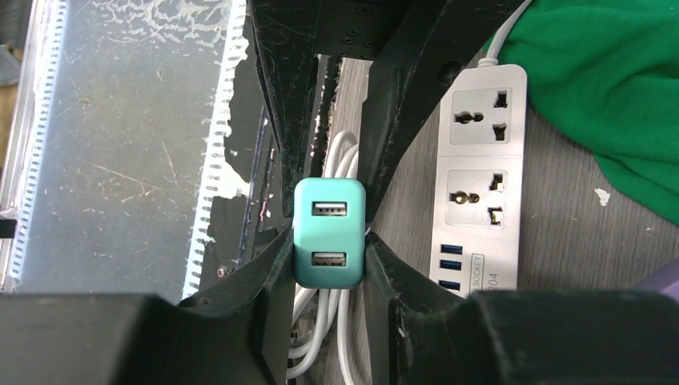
How far does the teal plug sit from the gripper fingertips (m)? Answer: 0.028 m.
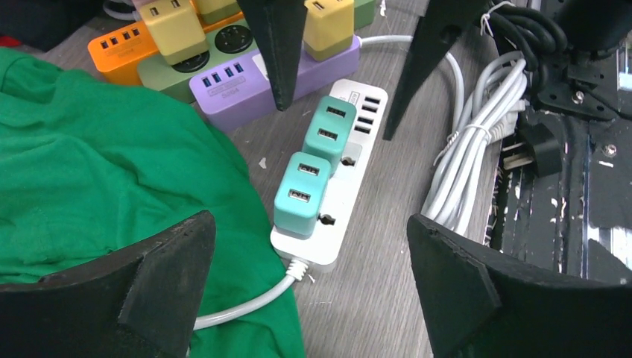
How far does the black plug at (536, 151) sit from the gripper fingertips (m)? Answer: 0.197 m.
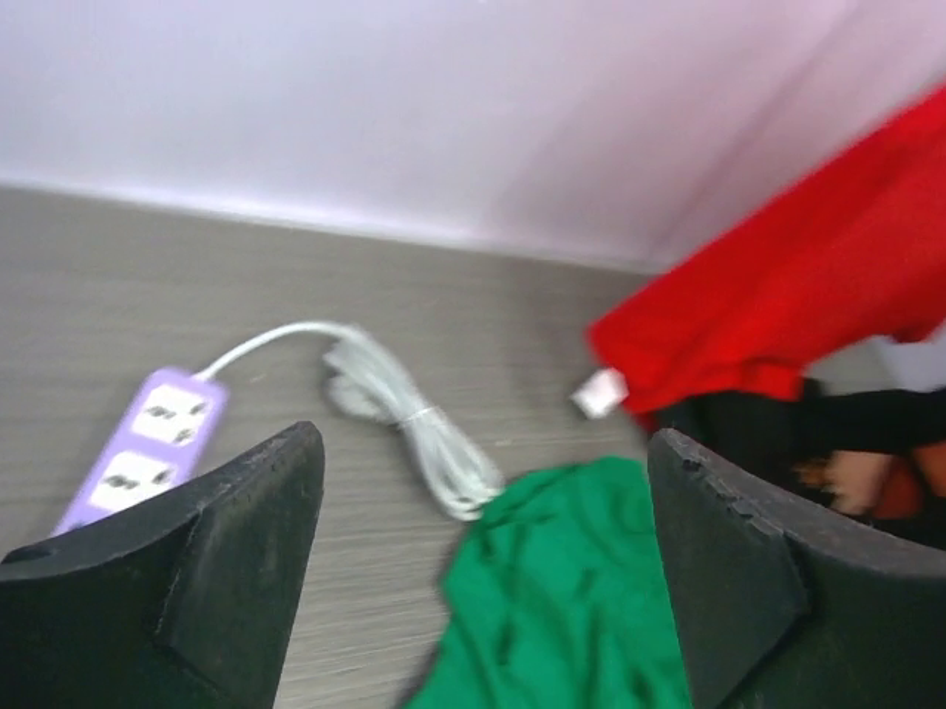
How far does the green cloth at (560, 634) sit from the gripper fingertips (m)? Answer: 0.350 m.
